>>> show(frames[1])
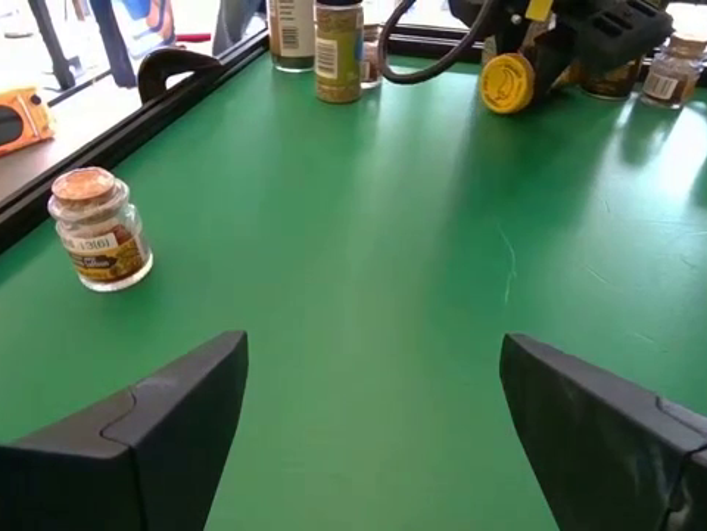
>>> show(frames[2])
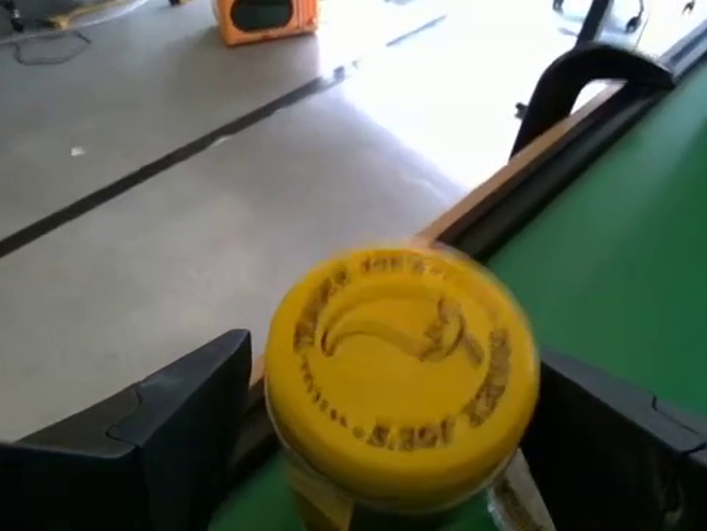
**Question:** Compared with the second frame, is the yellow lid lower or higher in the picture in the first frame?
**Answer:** higher

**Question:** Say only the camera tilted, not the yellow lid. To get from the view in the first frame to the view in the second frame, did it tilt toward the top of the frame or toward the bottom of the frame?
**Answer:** toward the top of the frame

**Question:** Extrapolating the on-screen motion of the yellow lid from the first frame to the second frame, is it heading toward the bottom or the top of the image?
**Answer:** the bottom

